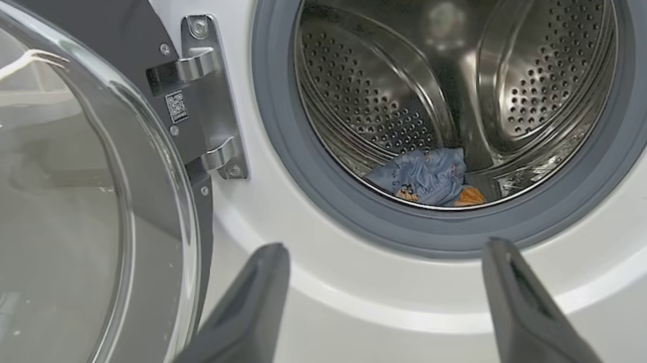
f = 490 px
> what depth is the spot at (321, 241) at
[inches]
17.7 in
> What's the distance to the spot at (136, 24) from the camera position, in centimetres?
31.0 cm
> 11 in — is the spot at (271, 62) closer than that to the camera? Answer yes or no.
No
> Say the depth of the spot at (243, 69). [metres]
0.384 m
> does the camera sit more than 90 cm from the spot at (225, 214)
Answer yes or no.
No
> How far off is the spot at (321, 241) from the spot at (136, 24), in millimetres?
232 mm
